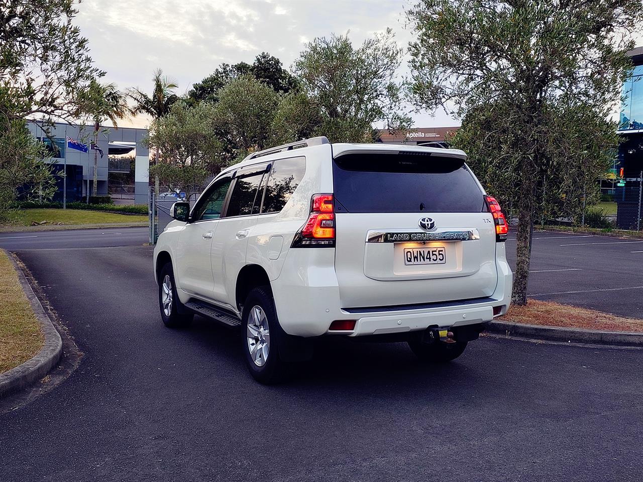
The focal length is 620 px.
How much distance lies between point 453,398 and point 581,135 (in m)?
4.67

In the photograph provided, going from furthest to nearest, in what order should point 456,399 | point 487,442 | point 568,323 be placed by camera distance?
point 568,323 → point 456,399 → point 487,442

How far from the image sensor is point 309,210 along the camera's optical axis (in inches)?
193

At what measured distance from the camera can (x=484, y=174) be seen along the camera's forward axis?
8.55 metres

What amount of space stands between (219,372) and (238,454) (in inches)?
78.0

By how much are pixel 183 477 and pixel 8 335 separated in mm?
4001

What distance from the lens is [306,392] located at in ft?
17.2

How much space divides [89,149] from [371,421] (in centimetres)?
4742

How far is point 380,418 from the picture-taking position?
4.59 m

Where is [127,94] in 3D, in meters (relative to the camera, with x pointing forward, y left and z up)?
(40.59, 12.64, 9.54)

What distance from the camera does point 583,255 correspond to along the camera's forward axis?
18297 millimetres

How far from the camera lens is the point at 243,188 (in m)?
6.38

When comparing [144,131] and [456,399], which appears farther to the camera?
[144,131]

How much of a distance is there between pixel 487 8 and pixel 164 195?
20.5 metres

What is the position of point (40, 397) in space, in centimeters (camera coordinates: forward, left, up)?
(511, 230, -128)

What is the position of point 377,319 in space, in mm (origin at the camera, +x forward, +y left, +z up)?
(4785, -430, -600)

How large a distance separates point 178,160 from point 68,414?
79.4 feet

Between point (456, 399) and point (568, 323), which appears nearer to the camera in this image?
point (456, 399)

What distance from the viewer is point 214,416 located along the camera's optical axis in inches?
182

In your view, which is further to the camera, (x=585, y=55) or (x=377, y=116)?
(x=377, y=116)

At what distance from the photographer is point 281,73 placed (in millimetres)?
47375

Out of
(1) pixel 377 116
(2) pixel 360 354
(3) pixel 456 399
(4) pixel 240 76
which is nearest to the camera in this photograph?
(3) pixel 456 399

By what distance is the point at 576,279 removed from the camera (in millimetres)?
12867
